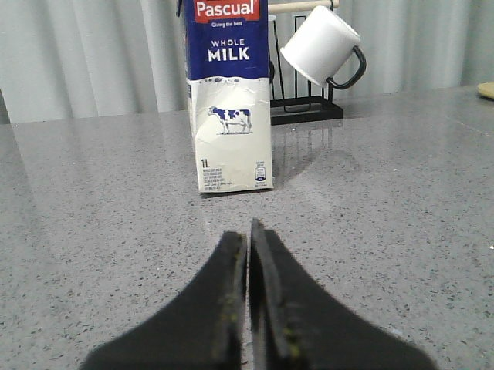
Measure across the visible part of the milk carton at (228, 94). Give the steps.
Real size ≈ 7.1 cm
Edges: (188, 96), (269, 94)
Size in pixels = sqrt((269 - 188)^2 + (96 - 94)^2) = 81 px
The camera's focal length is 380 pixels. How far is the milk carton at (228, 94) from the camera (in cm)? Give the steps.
Depth = focal length * real size / size in pixels = 380 * 7.1 / 81 = 33.3 cm
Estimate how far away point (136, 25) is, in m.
0.712
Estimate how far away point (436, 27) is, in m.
0.748
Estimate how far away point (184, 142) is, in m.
0.547
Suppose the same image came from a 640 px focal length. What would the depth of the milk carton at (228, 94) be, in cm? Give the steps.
Depth = focal length * real size / size in pixels = 640 * 7.1 / 81 = 56.1 cm
